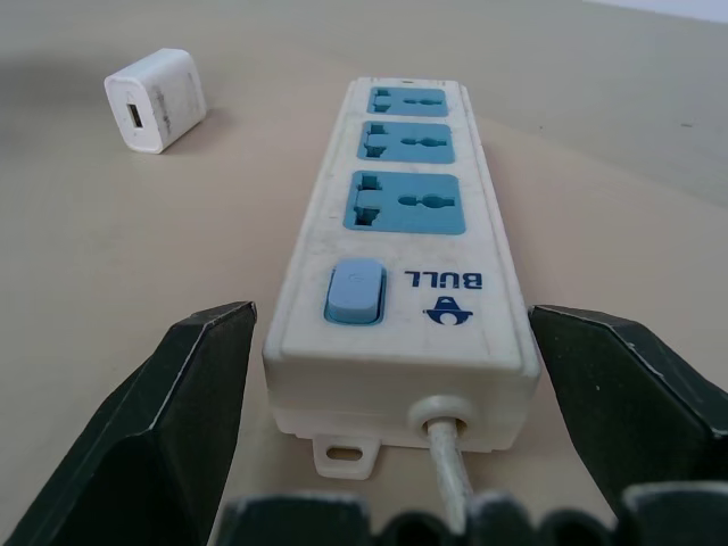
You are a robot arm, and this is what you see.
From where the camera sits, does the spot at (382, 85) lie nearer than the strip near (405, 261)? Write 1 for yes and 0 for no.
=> 0
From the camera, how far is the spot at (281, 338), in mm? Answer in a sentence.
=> The distance between the lens and the spot at (281, 338) is 90 mm.
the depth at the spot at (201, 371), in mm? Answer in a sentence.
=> The distance between the lens and the spot at (201, 371) is 70 mm.
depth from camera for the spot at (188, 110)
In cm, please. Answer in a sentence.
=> The estimated depth of the spot at (188, 110) from the camera is 24.1 cm.
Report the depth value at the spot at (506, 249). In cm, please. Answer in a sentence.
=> From the lens, the spot at (506, 249) is about 11.3 cm away.
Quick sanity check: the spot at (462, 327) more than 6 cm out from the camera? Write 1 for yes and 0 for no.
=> 1
